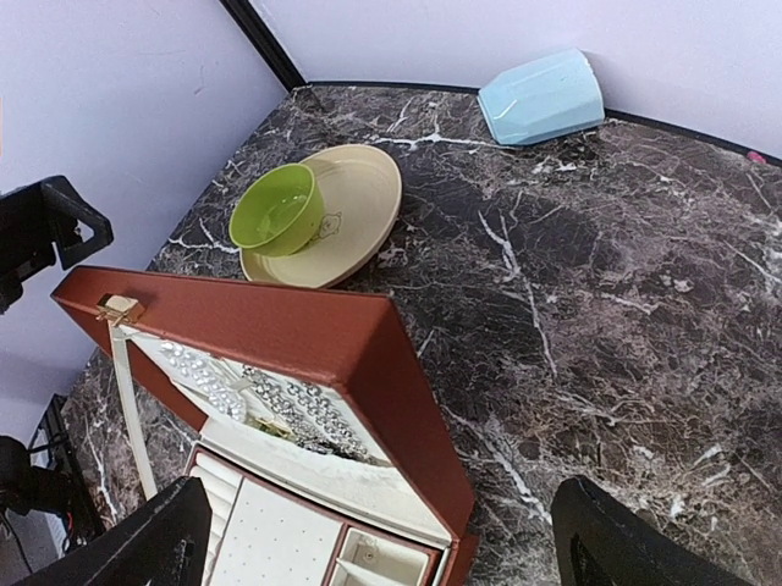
Q: Is the beige plate at column 359, row 180 at a distance of at most 60cm from the gripper's fingertips, in a straight line?
[A] Yes [B] No
A: A
Q: Which sideways move, left or right, lines the gripper up with the green bowl at column 277, row 214?
[A] left [B] right
A: A
